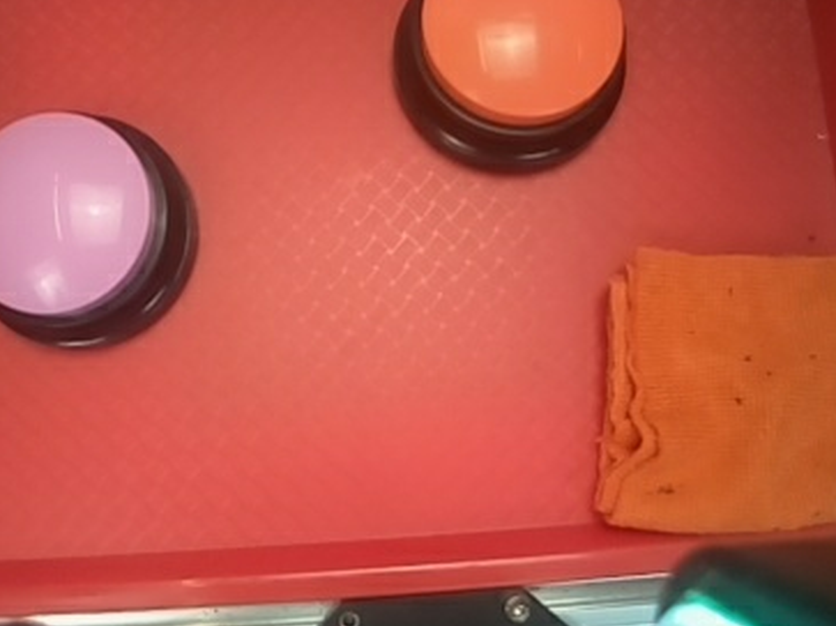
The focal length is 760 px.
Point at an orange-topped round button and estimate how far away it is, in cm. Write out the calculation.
Pixel: (510, 28)
Opposite edges: (420, 27), (622, 27)
Span in pixels = 622 − 420 = 202 px
Real span ≈ 6.7 cm
Depth = focal length × real span / span in pixels = 760 × 6.7 / 202 = 25.2 cm
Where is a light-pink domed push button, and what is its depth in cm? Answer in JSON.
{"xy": [65, 217], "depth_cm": 25.3}
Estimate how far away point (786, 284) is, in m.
0.280
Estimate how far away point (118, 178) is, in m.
0.254
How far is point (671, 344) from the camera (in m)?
0.277
